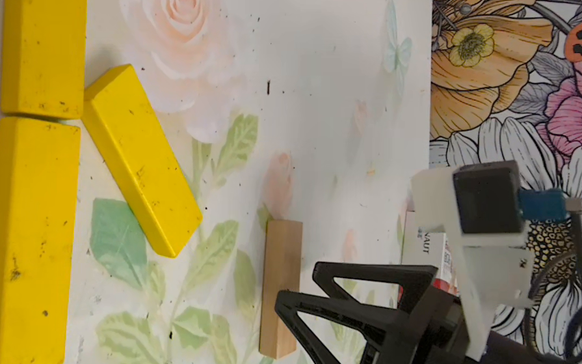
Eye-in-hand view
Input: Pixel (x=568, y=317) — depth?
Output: ~28.9 inches
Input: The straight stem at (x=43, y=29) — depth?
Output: ~5.6 inches
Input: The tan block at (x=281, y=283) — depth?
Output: ~12.5 inches
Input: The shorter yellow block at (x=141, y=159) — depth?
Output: ~7.5 inches
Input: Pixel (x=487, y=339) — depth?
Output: ~11.3 inches
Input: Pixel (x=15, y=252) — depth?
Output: ~5.3 inches
